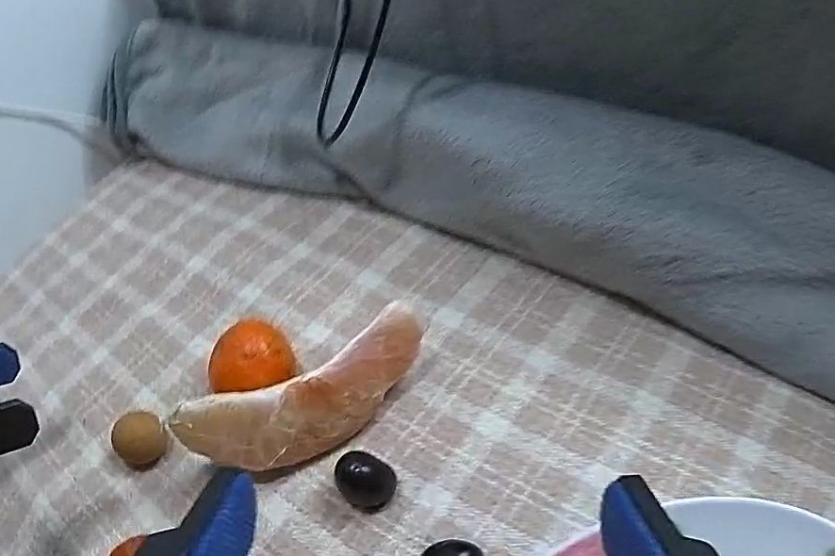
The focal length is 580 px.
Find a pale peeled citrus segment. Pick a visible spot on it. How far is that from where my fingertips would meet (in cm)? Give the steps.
Where the fingertips would meet: at (428, 489), depth ≈ 12.9 cm
Pale peeled citrus segment: at (290, 420), depth ≈ 21.6 cm
Ahead = object depth − fingertip depth = 21.6 − 12.9 = 8.7 cm
Right of the fingertips ≈ -5.2 cm
Down from the fingertips ≈ -0.2 cm
Total distance = √(ahead² + right² + down²) = √(8.7² + (-5.2)² + (-0.2)²) = 10.1 cm
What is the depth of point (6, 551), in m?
0.21
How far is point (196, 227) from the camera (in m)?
0.34
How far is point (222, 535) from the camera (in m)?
0.09
